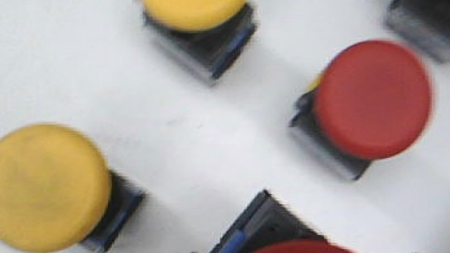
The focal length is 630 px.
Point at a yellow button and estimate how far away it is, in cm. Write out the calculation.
Location: (44, 181)
Opposite edges: (43, 125), (43, 252)
Span in the image = 252 - 125 = 127 px
Real span ~ 3.8 cm
Depth = focal length * real span / span in the image = 630 * 3.8 / 127 = 18.9 cm
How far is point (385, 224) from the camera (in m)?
0.28
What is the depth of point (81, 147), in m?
0.19
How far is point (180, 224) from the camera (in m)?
0.27
